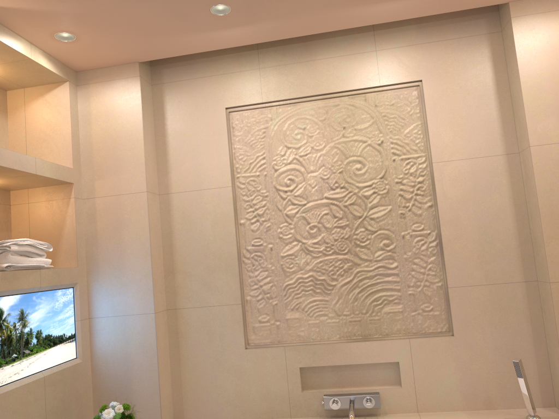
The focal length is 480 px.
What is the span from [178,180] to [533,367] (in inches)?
80.7

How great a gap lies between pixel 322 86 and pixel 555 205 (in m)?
1.29

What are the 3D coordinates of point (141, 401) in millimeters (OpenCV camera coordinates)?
(-707, 987, 2483)

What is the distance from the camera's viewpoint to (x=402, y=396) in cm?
242

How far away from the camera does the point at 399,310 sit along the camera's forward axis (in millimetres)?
2482

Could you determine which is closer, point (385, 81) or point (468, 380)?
point (468, 380)

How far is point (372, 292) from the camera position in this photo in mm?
2513

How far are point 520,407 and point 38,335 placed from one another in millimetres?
2288

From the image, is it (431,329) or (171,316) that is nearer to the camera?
(431,329)

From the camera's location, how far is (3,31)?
2.14 m

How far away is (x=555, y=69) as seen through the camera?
2.30 m

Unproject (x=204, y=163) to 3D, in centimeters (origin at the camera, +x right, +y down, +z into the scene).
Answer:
(-42, -25, 270)

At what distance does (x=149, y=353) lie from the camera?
250 cm

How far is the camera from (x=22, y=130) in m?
2.64

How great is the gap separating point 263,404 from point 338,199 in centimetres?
114

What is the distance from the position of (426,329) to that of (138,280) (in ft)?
4.93

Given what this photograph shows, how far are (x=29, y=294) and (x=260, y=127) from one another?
141 cm

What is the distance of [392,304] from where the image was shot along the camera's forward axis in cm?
250

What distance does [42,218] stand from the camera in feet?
8.46

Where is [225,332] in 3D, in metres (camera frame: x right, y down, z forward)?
(-0.29, 0.66, 2.59)

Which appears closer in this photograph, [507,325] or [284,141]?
[507,325]
